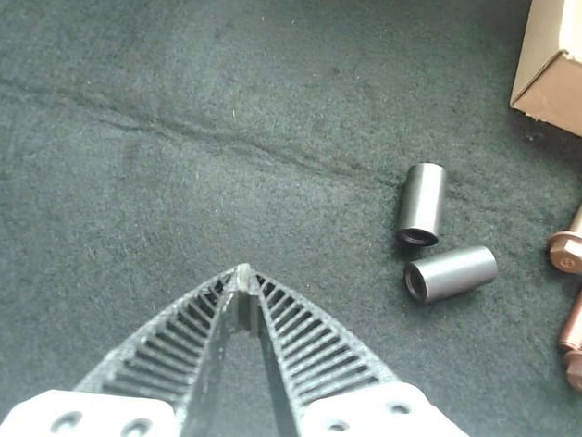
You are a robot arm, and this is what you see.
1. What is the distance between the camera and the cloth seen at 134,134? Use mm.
192
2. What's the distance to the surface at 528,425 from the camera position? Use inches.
6.8
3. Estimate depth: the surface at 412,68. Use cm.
23.6
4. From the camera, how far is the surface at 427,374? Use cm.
17.3
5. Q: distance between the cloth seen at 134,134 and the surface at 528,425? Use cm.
20.8
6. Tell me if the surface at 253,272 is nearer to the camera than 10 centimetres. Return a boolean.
false
